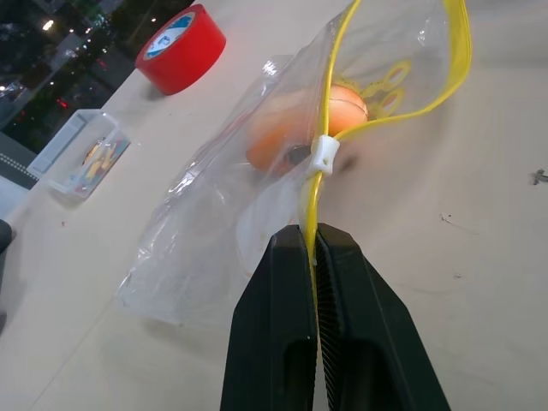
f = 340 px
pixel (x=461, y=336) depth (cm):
11.3
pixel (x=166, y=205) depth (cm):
25.3
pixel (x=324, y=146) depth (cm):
10.0
